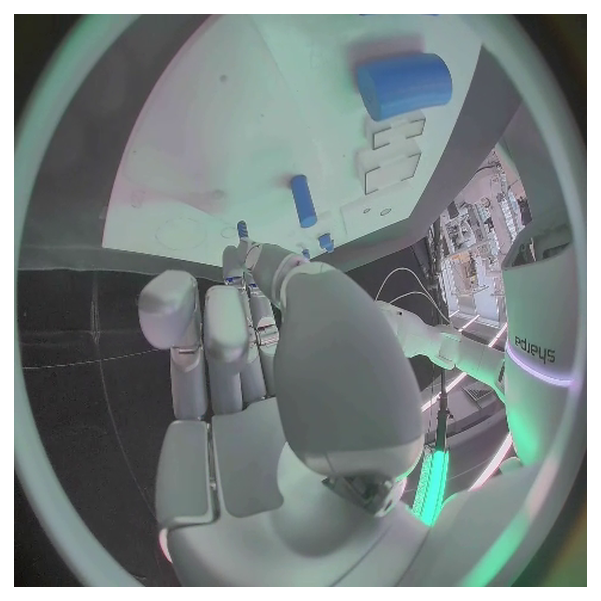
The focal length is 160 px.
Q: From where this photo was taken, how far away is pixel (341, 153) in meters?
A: Close to 0.126 m.
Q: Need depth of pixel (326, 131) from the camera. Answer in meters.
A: Depth: 0.102 m.
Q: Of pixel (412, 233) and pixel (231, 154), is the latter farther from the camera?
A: no
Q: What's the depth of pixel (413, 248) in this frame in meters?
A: 0.655 m from the camera.
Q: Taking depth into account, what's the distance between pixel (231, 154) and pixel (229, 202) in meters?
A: Estimated: 0.051 m.
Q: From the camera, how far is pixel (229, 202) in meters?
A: The camera is 0.145 m from pixel (229, 202).
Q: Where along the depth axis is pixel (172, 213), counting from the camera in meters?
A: That's 0.131 m.
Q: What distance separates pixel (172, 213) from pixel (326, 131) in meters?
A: 0.161 m
